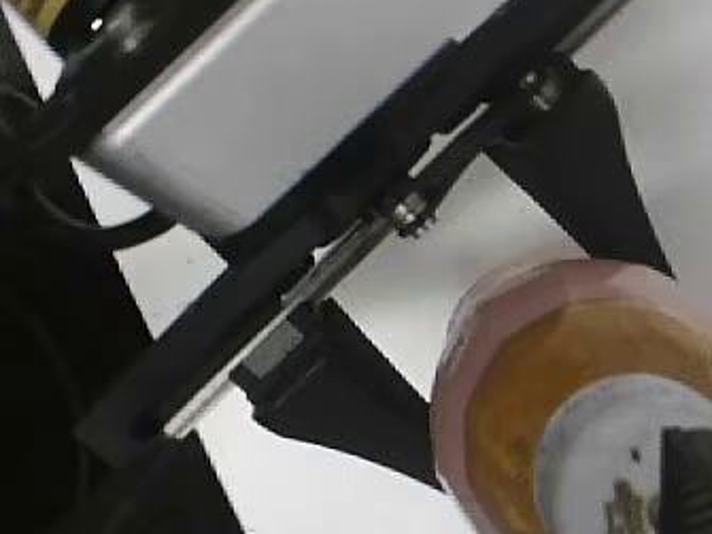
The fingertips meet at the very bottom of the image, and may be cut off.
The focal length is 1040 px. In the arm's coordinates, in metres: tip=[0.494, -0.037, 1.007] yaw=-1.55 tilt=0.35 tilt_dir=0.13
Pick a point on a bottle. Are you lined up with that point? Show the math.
Bottle: at (577, 358)
Going straight down, the gripper lands at: (444, 411)
Offset right in the picture ≈ 0.022 m
Offset up in the picture ≈ 0.011 m
Picture right, in the arm's axes = (cos(yaw), sin(yaw)) = (cos(-1.55), sin(-1.55)) = (0.021, -1.000)
Picture up, in the arm's axes = (-sin(yaw), cos(yaw)) = (1.000, 0.021)
Move = offset right × picture right + offset up × picture up = 0.022 × (0.021, -1.000) + 0.011 × (1.000, 0.021) = (0.011, -0.022) m
New position = tip + move = (0.494, -0.037) + (0.011, -0.022) = (0.505, -0.059) m
Length of the move = √(0.011² + (-0.022)²) = 0.025 m
Lined up (within 0.02 m)? 0.025 ≥ 0.02, so no
